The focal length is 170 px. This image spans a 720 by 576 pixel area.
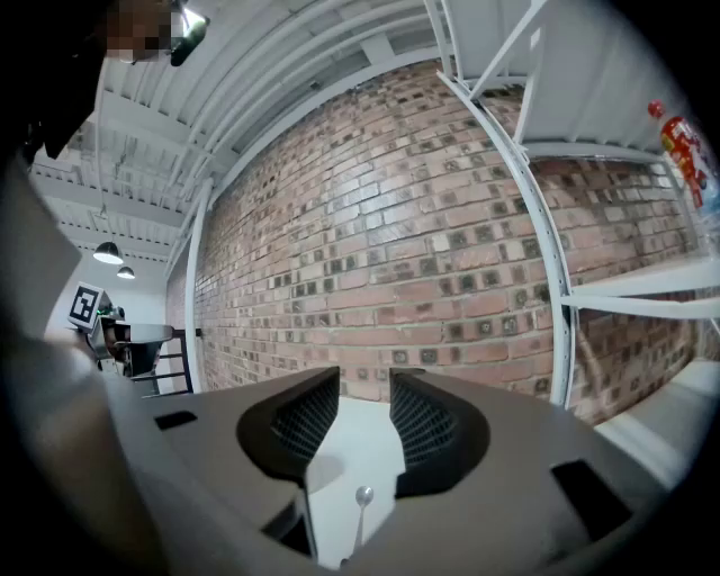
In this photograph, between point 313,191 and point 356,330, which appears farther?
point 313,191

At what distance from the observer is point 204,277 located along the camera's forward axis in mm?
1346

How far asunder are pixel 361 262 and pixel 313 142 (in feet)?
2.598

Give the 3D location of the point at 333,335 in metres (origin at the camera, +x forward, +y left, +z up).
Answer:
(0.567, 0.090, -0.179)

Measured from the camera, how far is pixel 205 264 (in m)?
1.367

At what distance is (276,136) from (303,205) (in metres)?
0.933

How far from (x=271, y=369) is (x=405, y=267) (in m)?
0.757

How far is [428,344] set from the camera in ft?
1.404

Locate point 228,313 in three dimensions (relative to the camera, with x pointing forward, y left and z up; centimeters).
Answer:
(96.8, 88.0, -19.7)

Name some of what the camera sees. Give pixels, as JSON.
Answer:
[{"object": "spoon", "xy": [362, 501]}]

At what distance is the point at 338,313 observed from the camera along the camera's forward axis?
0.567 metres

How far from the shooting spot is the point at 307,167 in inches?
29.18

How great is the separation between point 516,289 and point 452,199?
0.305 metres

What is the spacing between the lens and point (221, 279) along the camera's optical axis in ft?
3.567

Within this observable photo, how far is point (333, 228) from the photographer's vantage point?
61.4 centimetres

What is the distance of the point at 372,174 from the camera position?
56.1 cm

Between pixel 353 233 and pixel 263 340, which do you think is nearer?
pixel 353 233
